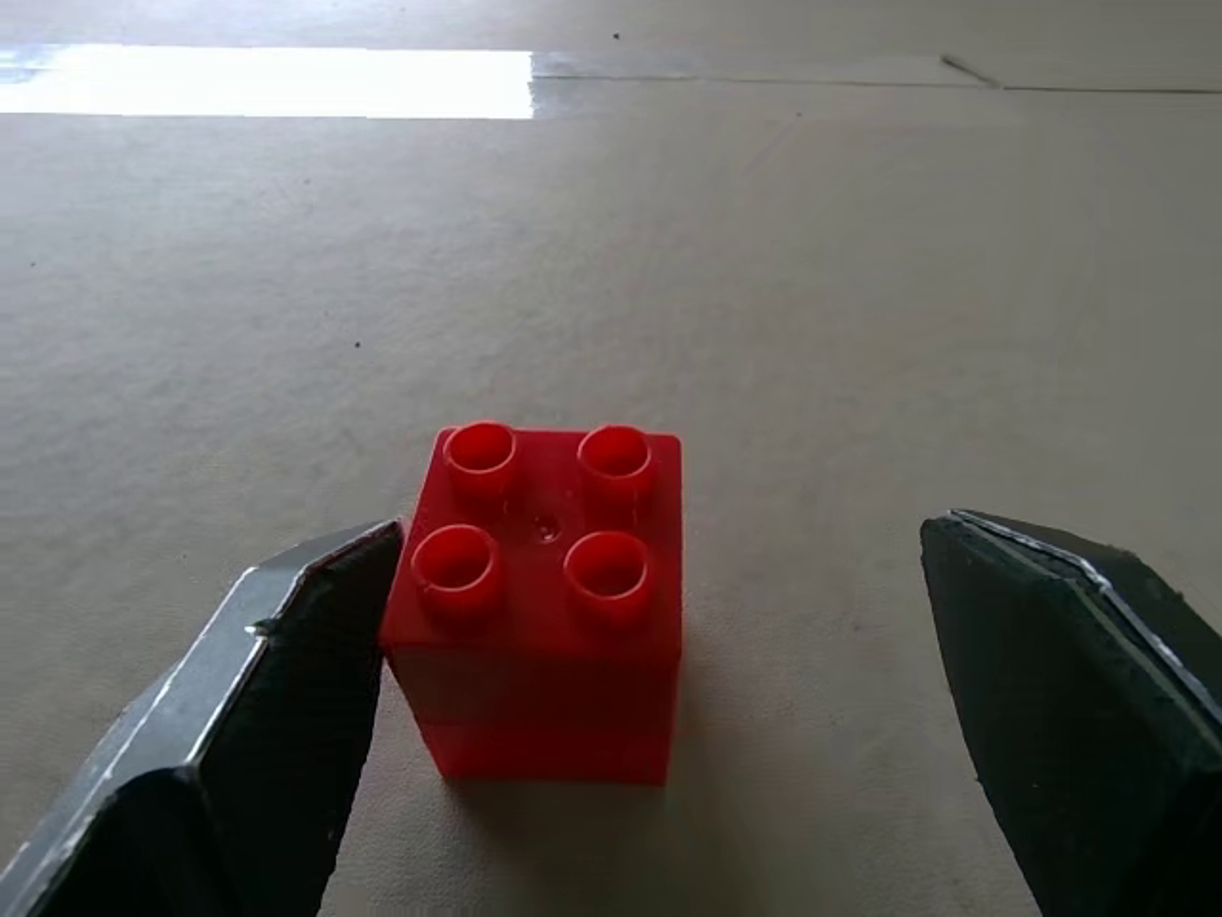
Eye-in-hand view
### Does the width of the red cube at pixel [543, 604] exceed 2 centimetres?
yep

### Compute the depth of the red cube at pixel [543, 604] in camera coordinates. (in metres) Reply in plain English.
Seen from the camera, the red cube at pixel [543, 604] lies at a depth of 0.084 metres.

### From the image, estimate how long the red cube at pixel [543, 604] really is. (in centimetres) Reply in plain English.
Physically, the red cube at pixel [543, 604] is about 4.7 centimetres in length.

